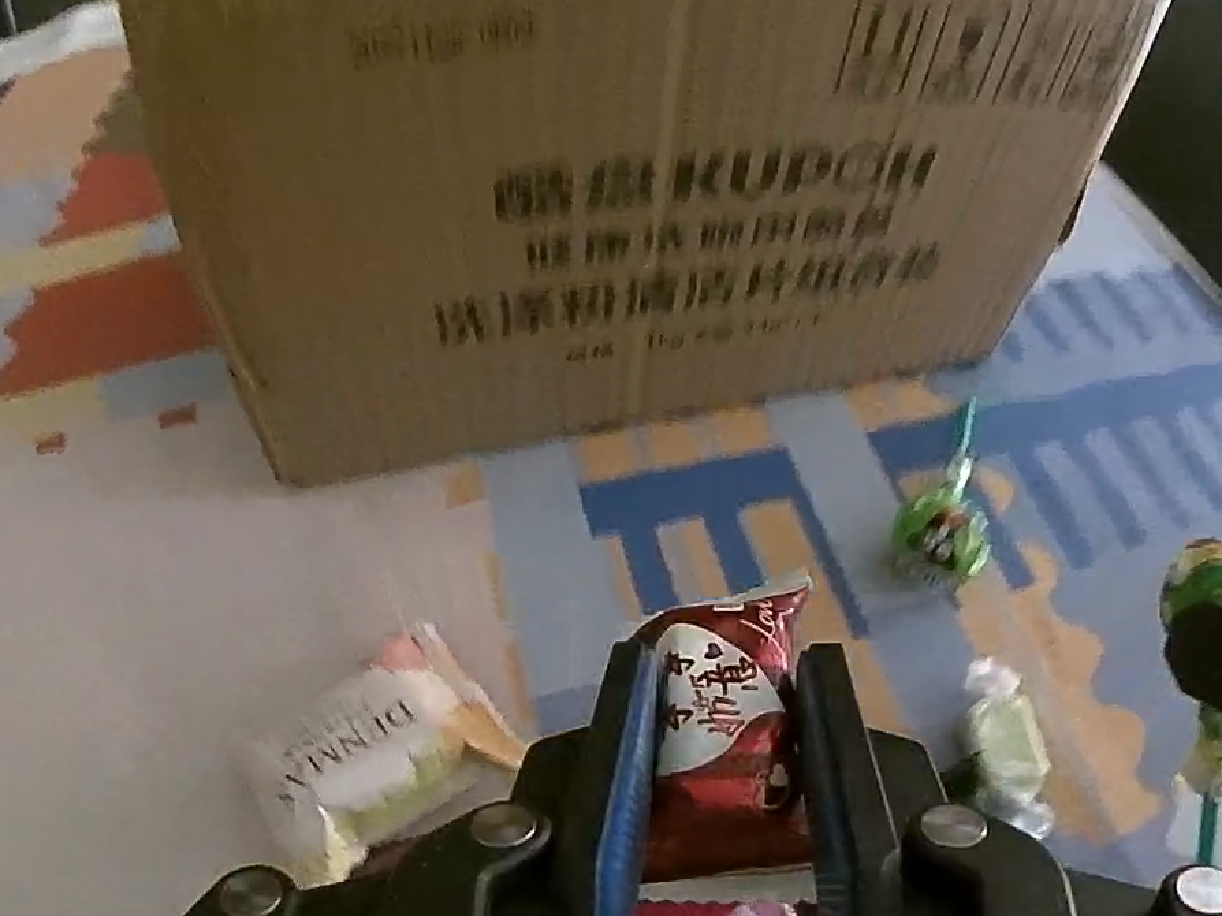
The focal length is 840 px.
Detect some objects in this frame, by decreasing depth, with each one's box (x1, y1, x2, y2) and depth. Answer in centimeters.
light green wrapped candy: [949, 658, 1054, 838], 17.9 cm
white wrapped snack: [243, 626, 521, 886], 15.0 cm

